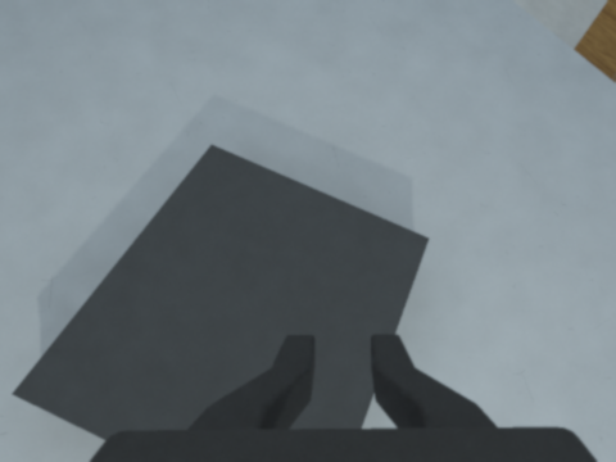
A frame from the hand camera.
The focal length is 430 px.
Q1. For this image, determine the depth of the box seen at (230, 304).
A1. ~31.6 cm

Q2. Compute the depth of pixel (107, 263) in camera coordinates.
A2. ~37.2 cm

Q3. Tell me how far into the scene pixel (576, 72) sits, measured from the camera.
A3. ~55.2 cm

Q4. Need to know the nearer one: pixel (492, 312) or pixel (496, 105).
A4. pixel (492, 312)

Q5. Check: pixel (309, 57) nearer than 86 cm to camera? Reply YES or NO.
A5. YES

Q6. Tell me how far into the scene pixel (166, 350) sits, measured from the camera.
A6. ~29.8 cm

